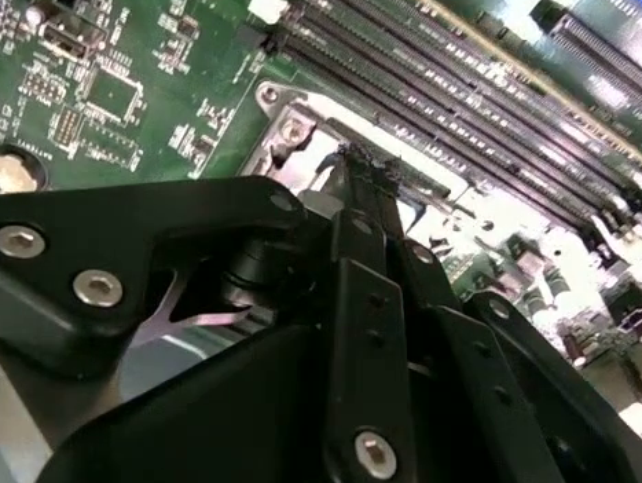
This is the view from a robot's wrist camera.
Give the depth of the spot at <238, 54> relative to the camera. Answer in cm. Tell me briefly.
Its depth is about 17.1 centimetres.
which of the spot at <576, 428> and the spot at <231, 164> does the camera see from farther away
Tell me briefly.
That's the spot at <231, 164>.
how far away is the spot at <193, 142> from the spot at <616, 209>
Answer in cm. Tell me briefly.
Around 15.3 centimetres.
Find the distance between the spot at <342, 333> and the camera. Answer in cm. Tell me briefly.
I'd estimate 8.0 centimetres.
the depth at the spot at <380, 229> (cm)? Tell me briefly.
Somewhere near 12.6 centimetres.
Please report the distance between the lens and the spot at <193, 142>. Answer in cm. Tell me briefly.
Roughly 19.1 centimetres from the viewpoint.
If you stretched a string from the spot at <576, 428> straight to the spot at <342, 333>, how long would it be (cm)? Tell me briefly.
The distance is about 4.8 centimetres.
